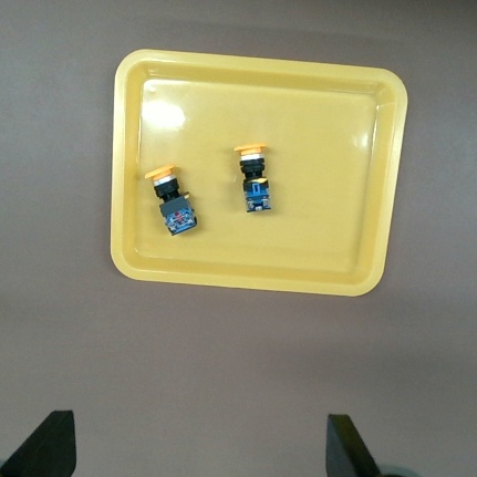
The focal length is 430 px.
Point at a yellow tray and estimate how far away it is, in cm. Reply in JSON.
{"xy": [132, 166], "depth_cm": 51.7}
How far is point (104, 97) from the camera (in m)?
0.511
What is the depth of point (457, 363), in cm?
57.0
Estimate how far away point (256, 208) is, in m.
0.502
